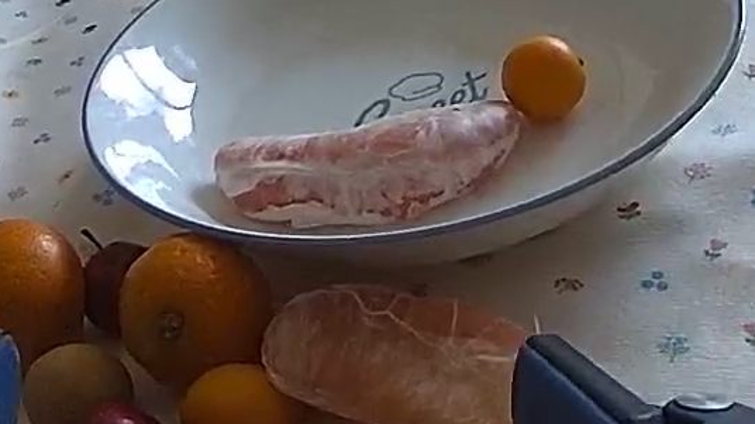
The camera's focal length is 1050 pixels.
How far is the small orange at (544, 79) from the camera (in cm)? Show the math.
Actual span ≈ 2.6 cm
Edge pixels: (513, 48), (574, 109)
Apparent span = sqrt((574 - 513)^2 + (109 - 48)^2) = 86 px
Distance = focal length * actual span / apparent span = 1050 * 2.6 / 86 = 31.7 cm
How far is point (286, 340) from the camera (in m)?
0.240
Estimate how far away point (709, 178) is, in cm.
27.4
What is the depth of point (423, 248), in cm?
24.7
